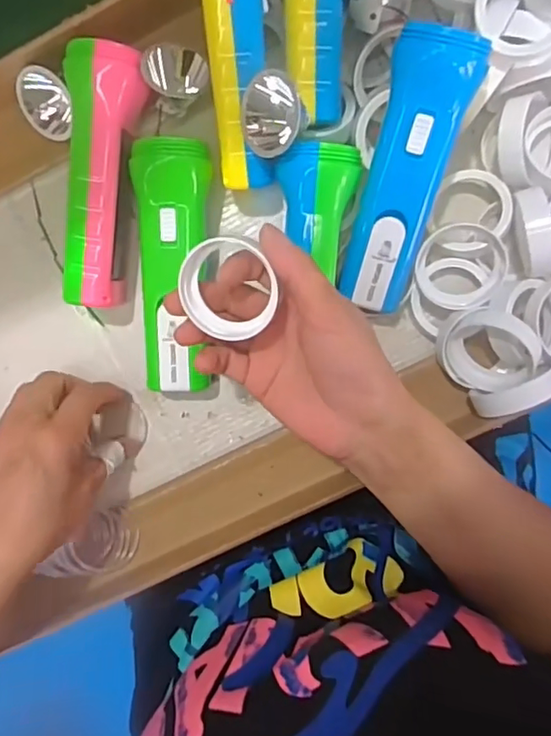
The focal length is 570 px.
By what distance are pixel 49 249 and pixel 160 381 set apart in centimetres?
12.8

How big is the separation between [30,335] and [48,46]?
186 mm

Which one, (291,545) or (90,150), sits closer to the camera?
(90,150)

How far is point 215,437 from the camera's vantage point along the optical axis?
405 mm

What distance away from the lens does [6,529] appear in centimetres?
31.9

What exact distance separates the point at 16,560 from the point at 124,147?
0.252 metres

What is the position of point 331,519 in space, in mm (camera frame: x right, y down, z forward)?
(42, 115, 432)

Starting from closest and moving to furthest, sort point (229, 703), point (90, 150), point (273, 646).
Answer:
point (229, 703), point (273, 646), point (90, 150)

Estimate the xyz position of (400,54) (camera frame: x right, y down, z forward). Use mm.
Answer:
(67, -168, 307)

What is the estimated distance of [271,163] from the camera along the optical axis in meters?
0.346

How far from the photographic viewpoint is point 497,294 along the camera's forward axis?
1.166 feet

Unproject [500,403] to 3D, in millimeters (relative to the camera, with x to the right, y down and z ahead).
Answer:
(137, 21, 347)

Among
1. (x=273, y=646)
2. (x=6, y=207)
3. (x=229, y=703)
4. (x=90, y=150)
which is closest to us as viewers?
(x=229, y=703)

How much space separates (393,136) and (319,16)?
79 mm

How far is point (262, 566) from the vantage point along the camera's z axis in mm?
418

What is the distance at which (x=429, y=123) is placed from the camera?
310mm

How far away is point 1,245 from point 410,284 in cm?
28.4

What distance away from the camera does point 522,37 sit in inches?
12.57

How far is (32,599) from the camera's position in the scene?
480 millimetres

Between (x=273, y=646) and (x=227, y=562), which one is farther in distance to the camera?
(x=227, y=562)

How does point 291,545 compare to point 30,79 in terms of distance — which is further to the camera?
point 291,545

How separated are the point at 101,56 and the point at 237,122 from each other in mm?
91

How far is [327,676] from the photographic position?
0.871 ft
